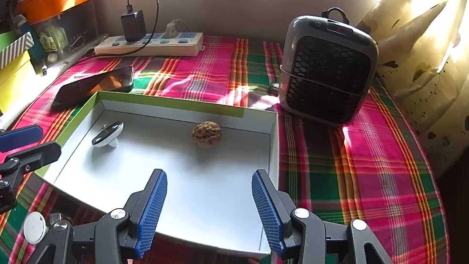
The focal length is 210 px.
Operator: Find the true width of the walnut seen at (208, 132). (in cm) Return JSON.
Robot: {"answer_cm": 3.1}
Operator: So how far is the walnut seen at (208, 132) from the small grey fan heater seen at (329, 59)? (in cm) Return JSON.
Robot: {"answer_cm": 15.9}
